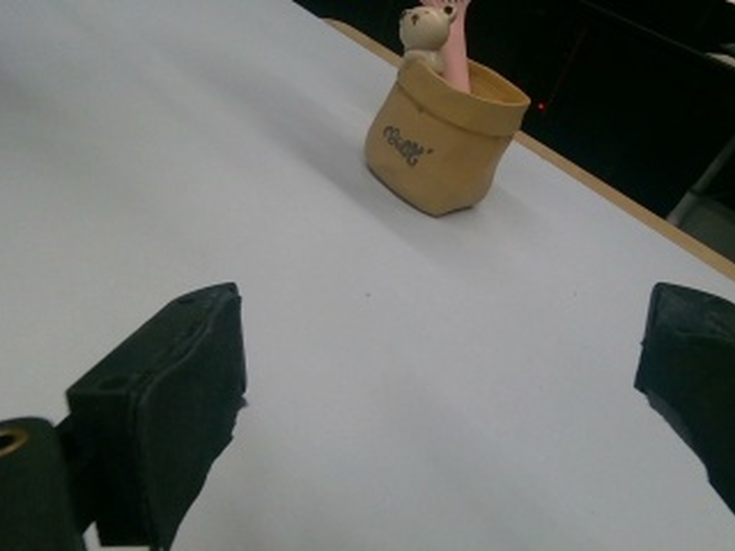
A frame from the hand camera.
The camera is separated from the surface at (63, 97) by 29.3 cm.
The scene depth at the surface at (462, 492) is 16.8 cm.
The distance from the camera to the surface at (74, 320) is 18.1 cm.
